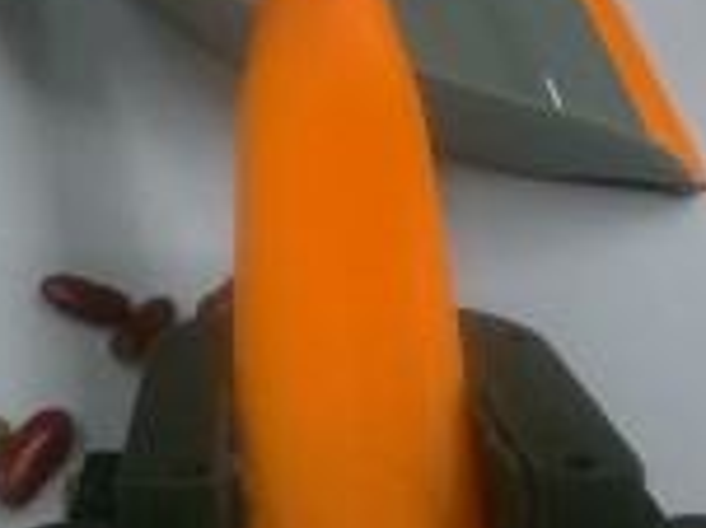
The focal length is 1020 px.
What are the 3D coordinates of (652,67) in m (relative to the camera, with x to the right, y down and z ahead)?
(0.071, -0.047, 0.257)

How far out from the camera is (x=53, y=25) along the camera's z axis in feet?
0.668

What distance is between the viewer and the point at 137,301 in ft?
0.557

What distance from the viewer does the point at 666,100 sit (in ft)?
0.818

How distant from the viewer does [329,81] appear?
9.1 cm

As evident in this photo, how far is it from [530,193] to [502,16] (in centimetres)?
5.1

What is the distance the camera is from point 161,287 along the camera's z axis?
17.3 centimetres

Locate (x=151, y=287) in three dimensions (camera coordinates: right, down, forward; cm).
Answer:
(-3.5, 0.4, 17.2)

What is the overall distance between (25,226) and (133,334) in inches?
1.12

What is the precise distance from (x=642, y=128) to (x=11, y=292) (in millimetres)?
141

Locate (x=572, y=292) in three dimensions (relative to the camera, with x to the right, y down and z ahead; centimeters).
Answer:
(4.2, 0.6, 20.3)

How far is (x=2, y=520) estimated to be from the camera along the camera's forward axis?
0.457 feet

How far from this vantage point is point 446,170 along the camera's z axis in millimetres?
212

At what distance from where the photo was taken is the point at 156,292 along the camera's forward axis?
0.172 metres

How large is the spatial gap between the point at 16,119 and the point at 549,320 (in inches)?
4.20

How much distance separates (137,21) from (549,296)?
10.0 cm

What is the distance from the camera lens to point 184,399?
86 millimetres
